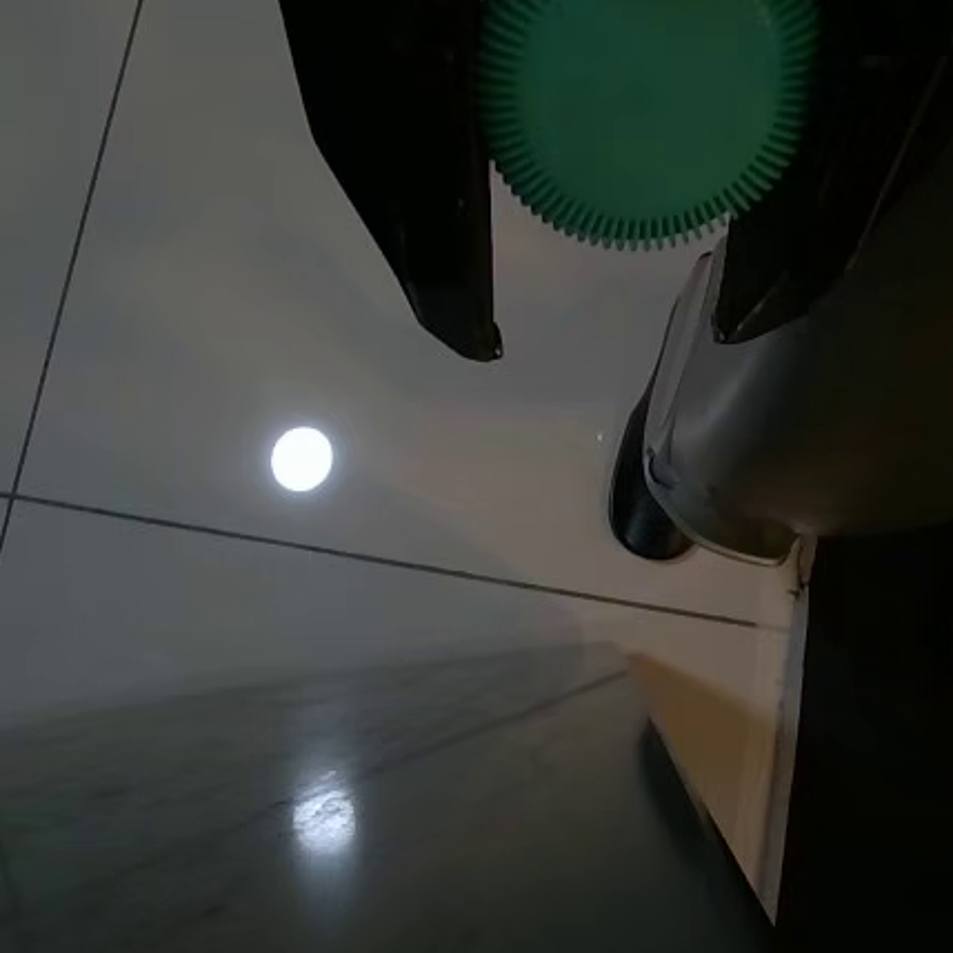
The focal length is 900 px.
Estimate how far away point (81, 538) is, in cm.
61.4
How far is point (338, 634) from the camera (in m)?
0.620
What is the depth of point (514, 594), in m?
0.628
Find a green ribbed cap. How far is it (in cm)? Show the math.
Pixel: (647, 72)
Opposite edges: (480, 81), (809, 81)
Span in pixels = 809 - 480 = 329 px
Physical span ~ 2.8 cm
Depth = focal length * physical span / span in pixels = 900 * 2.8 / 329 = 7.7 cm
